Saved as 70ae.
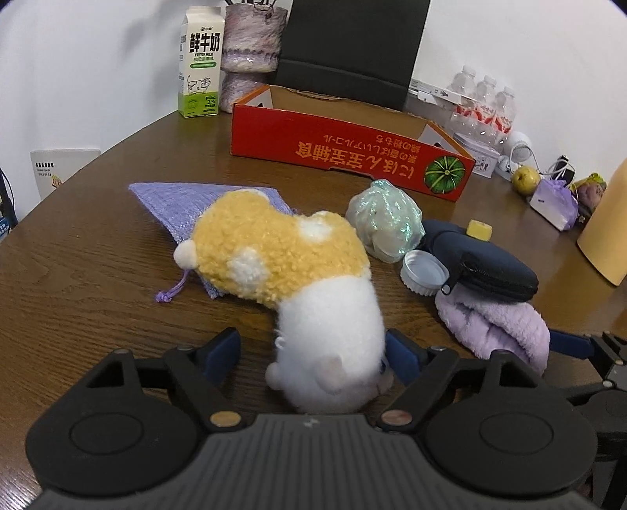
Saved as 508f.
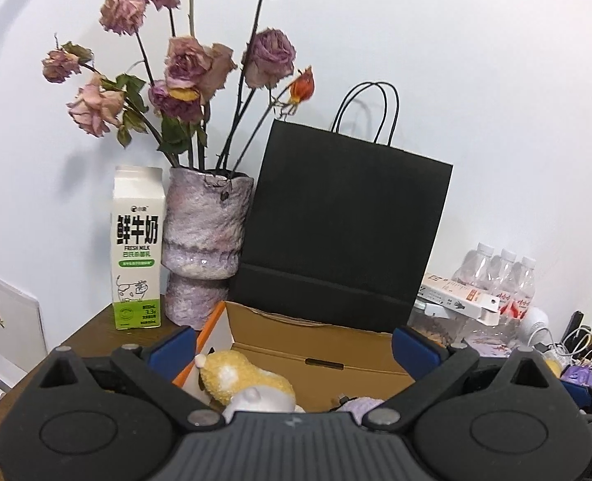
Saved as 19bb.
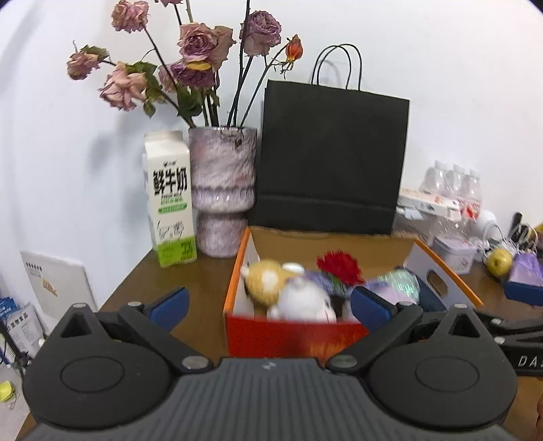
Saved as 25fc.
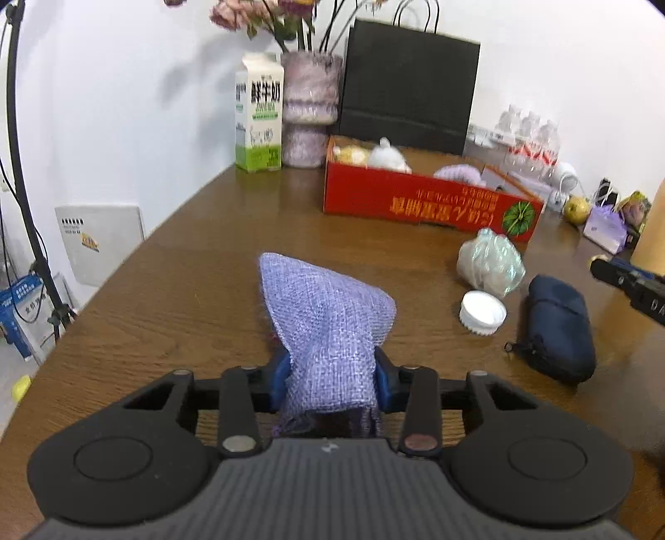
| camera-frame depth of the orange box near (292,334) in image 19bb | 0.235 metres |
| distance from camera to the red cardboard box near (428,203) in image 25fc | 0.393 metres |
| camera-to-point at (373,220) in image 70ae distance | 0.227 metres |
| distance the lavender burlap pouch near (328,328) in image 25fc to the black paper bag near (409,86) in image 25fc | 0.559 metres |
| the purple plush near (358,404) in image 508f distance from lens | 0.261 metres |
